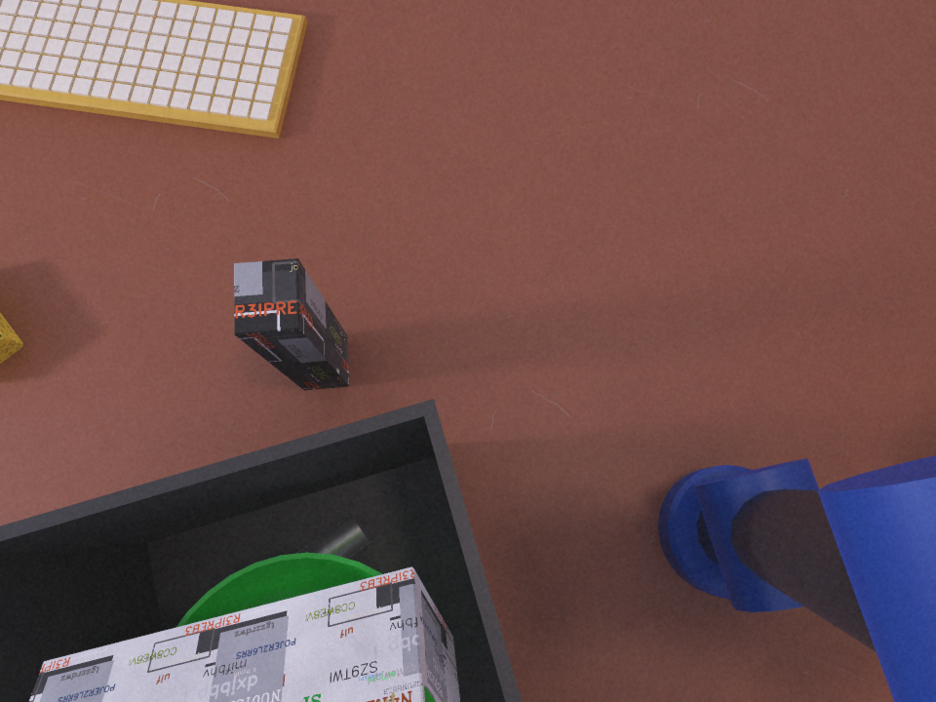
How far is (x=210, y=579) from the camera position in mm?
530

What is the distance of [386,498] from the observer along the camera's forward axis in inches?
21.49

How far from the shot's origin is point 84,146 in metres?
0.63

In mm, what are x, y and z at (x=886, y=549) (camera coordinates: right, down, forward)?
(104, 49, 165)

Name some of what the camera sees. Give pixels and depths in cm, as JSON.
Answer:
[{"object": "box", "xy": [290, 323], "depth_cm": 39.8}]

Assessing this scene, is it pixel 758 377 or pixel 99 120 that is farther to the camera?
pixel 99 120

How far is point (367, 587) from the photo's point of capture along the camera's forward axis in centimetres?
31.1

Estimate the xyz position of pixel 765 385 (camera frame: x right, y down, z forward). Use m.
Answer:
(0.257, 0.030, 0.574)

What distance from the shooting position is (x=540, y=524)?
545mm

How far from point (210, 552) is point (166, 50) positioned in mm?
469

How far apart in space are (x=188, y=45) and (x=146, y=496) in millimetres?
485

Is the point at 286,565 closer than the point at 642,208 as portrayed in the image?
Yes

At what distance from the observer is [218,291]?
0.59m

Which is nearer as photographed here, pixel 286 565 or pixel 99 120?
pixel 286 565

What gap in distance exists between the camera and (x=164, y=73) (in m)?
0.63

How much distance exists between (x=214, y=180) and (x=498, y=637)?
490 mm

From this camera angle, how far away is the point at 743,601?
1.415ft

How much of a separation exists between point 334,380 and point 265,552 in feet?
0.49
